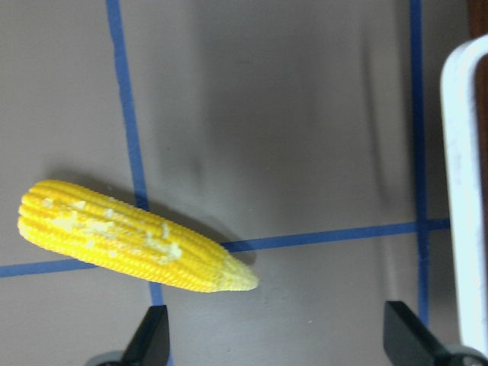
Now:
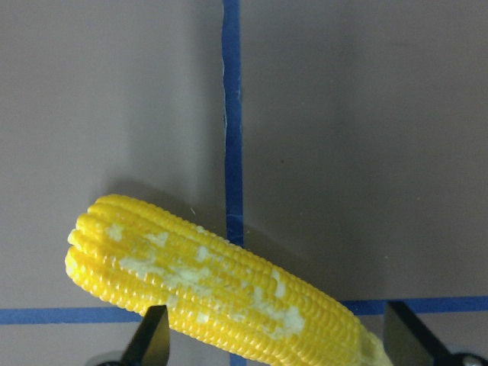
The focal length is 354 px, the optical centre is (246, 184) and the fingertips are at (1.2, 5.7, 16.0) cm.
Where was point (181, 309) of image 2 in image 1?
[97, 249]
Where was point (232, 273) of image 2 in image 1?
[130, 224]
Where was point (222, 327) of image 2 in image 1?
[125, 259]
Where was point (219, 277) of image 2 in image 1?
[121, 227]
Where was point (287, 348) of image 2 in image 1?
[172, 270]
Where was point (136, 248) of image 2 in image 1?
[62, 212]
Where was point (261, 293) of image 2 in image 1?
[151, 235]
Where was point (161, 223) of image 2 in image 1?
[80, 195]
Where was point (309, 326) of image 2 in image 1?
[185, 254]
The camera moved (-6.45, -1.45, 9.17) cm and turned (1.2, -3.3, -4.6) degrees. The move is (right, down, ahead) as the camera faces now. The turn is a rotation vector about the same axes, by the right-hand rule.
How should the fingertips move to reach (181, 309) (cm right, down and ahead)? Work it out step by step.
Same point in image 1: (97, 249)
Lens distortion: small
Without the rotation = (97, 249) rotated by (-1.2, 3.3, 4.6) degrees = (115, 244)
Parallax in x = 115 − 181 = -66 px
Pixels from centre = 115 − 246 = -131 px
Depth = (focal length × move right − pixels from centre × move ahead) / parallax = (354 × (-6.45) − (-131) × 9.17) / (-66) = (-2283.3 − (-1201.27)) / (-66) = -1082.03 / (-66) = 16.4 cm
Right of the camera = (x − centre x) × depth / focal length = (181 − 246) × 16.4 / 354 = -3.0 cm
Down from the camera = (y − centre y) × depth / focal length = (309 − 184) × 16.4 / 354 = 5.8 cm
Offset = (right, down, depth) − fingertips = (-3.0, 5.8, 16.4) − (1.2, 5.7, 16.0) = (-4.2, 0.1, 0.4) cm
If I closed now, would that point be between the fingertips? maybe
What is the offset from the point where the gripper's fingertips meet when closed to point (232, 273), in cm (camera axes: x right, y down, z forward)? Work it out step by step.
Same point in image 1: (130, 224)
Lens distortion: small
Without the rotation = (130, 224) rotated by (-1.2, 3.3, 4.6) degrees = (149, 222)
Parallax in x = 149 − 232 = -83 px
Pixels from centre = 149 − 246 = -97 px
Depth = (focal length × move right − pixels from centre × move ahead) / parallax = (354 × (-6.45) − (-97) × 9.17) / (-83) = (-2283.3 − (-889.49)) / (-83) = -1393.81 / (-83) = 16.8 cm
Right of the camera = (x − centre x) × depth / focal length = (232 − 246) × 16.8 / 354 = -0.7 cm
Down from the camera = (y − centre y) × depth / focal length = (273 − 184) × 16.8 / 354 = 4.2 cm
Offset = (right, down, depth) − fingertips = (-0.7, 4.2, 16.8) − (1.2, 5.7, 16.0) = (-1.9, -1.5, 0.8) cm
If I closed now, would that point be between the fingertips? maybe
